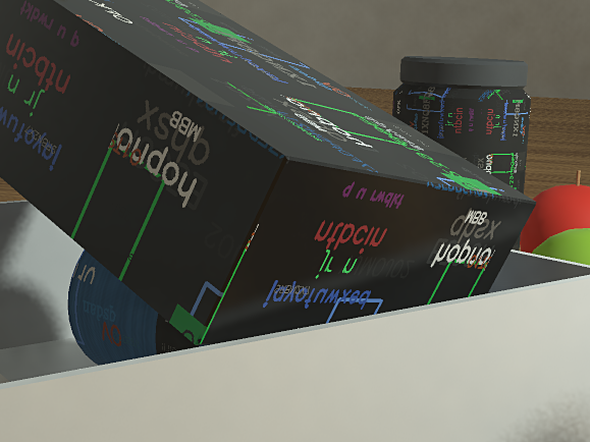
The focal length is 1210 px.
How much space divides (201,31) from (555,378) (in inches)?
7.41

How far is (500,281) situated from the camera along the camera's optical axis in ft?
1.681

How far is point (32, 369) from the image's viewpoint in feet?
1.817

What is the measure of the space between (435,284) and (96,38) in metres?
0.144

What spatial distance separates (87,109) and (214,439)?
111 millimetres

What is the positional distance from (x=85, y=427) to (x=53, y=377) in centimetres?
1.7

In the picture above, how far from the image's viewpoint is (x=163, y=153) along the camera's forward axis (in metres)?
0.354

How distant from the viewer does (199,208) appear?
1.128 feet

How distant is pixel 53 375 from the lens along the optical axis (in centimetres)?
30.4

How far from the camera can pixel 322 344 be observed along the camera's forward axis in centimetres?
36.5

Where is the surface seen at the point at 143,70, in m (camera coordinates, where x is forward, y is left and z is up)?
(0.361, 0.045, 0.045)

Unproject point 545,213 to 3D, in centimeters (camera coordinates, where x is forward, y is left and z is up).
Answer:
(79.6, -16.3, 0.5)

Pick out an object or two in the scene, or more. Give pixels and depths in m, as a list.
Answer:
- box (192,150): 0.347 m

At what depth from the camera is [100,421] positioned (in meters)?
0.312

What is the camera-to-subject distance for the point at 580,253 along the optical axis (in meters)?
0.593
